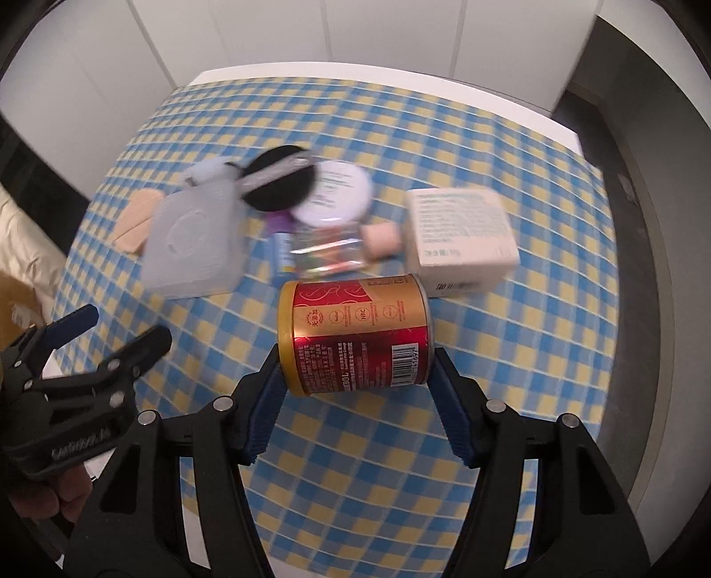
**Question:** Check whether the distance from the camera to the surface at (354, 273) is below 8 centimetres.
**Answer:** no

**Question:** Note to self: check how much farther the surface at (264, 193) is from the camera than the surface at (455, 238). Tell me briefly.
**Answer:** by 4.2 centimetres

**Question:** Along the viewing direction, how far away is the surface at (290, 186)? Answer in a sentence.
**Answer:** That's 16.1 centimetres.

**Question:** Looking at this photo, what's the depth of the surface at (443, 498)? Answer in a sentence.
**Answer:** It's roughly 12.2 centimetres from the lens.

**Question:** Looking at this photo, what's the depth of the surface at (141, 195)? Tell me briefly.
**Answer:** About 18.8 centimetres.

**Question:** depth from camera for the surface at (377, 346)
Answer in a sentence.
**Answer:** It's roughly 10.1 centimetres from the lens.

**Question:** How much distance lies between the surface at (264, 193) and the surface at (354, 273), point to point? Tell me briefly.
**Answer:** Close to 7.7 centimetres.

